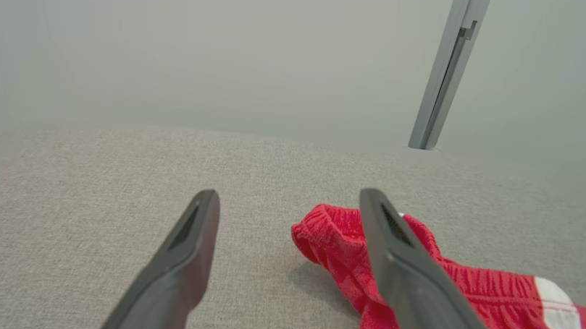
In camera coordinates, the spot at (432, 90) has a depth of 72.1 centimeters.
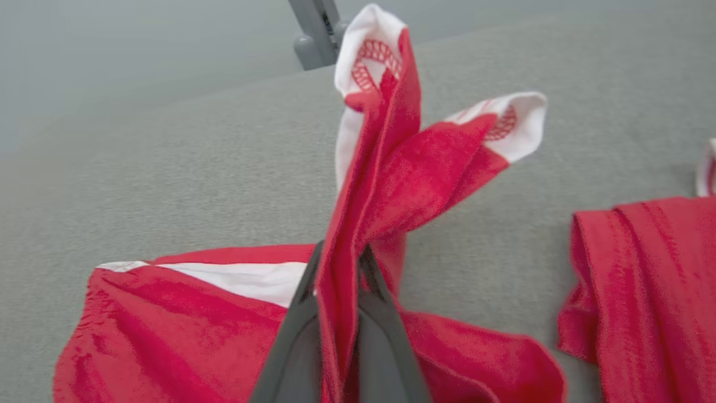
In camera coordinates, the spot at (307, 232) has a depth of 24.7 centimeters.
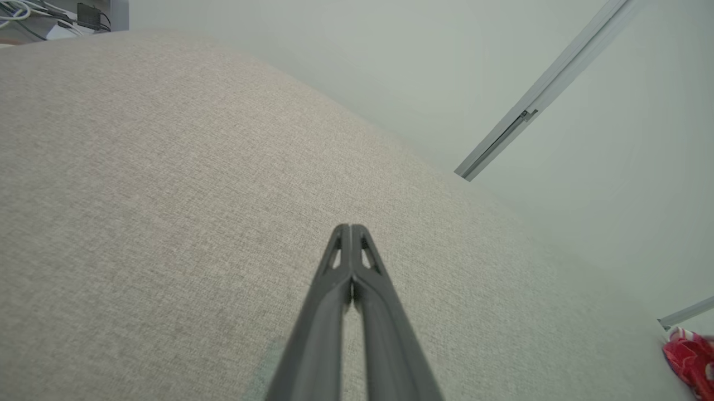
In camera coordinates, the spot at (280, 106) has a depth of 32.5 centimeters.
